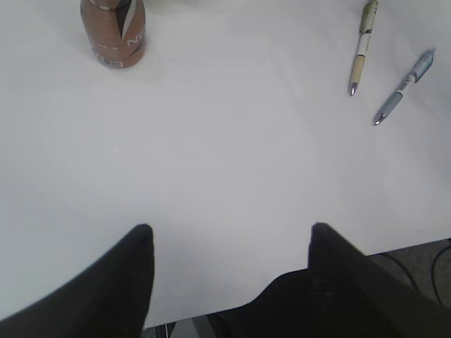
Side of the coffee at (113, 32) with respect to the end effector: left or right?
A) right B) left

B) left

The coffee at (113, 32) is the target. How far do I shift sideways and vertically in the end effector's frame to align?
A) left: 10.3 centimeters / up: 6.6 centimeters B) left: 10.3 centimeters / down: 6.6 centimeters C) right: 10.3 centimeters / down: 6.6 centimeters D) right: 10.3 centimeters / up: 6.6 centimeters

A) left: 10.3 centimeters / up: 6.6 centimeters

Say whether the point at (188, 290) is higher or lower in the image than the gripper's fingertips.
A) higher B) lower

B) lower

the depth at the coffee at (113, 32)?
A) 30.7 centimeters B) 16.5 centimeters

A) 30.7 centimeters

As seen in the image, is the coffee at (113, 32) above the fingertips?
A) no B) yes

B) yes

